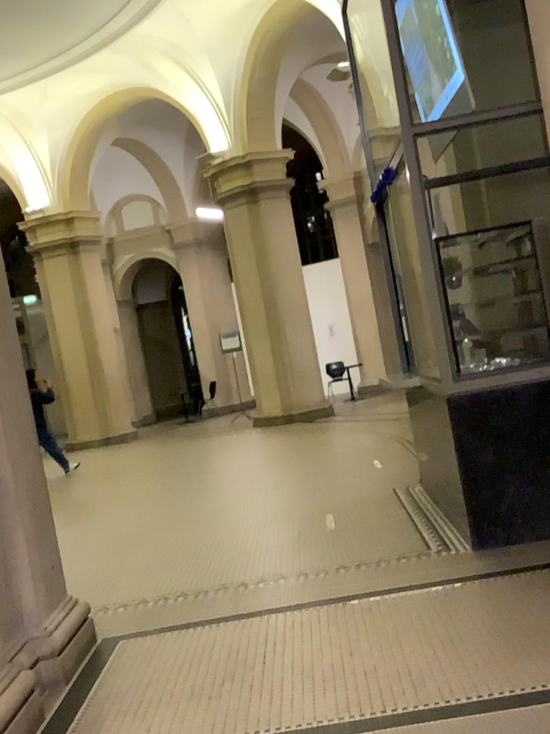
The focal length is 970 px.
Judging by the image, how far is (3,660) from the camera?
13.6 feet

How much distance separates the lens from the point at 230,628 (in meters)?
4.93

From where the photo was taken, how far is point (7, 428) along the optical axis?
4738 millimetres

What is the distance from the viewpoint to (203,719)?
150 inches

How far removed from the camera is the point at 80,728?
393 cm

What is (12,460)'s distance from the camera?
4.73 metres

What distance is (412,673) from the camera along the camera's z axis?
12.8 feet

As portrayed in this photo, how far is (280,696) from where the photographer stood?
12.8 ft

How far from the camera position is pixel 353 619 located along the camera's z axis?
4.75 m
